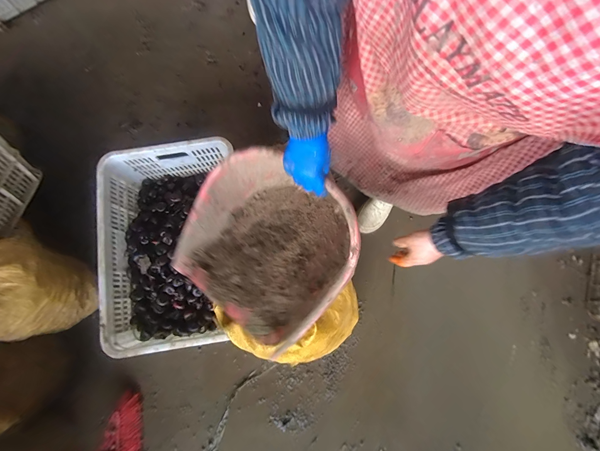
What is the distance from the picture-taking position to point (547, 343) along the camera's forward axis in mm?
1135

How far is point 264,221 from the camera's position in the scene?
697 millimetres

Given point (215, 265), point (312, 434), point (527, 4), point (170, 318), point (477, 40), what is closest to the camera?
point (527, 4)

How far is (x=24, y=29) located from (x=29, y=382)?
1.548 meters

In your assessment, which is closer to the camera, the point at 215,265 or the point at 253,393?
the point at 215,265

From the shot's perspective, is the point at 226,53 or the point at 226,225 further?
the point at 226,53

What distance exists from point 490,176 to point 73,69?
1.851 meters

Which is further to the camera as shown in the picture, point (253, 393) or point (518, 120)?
point (253, 393)

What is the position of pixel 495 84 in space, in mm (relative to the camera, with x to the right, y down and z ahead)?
(134, -96, 194)

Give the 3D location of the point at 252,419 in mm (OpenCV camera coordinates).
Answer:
(-173, 704, 1025)

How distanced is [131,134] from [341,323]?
1177 millimetres

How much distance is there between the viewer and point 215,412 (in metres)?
1.022

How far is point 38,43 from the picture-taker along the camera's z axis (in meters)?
1.313

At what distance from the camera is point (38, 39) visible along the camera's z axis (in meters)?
1.310

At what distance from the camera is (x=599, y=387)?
109.1 centimetres

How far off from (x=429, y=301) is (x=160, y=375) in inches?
42.18

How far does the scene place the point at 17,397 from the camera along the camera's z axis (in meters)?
0.856

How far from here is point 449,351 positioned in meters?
1.102

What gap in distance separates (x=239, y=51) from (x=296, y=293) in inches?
47.54

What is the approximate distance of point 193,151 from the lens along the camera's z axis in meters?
0.926

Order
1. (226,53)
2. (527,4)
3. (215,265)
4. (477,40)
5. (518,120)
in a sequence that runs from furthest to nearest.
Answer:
(226,53) > (215,265) > (518,120) > (477,40) > (527,4)

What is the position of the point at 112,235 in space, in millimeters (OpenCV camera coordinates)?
(-577, 31, 869)

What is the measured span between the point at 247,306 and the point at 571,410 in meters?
1.336
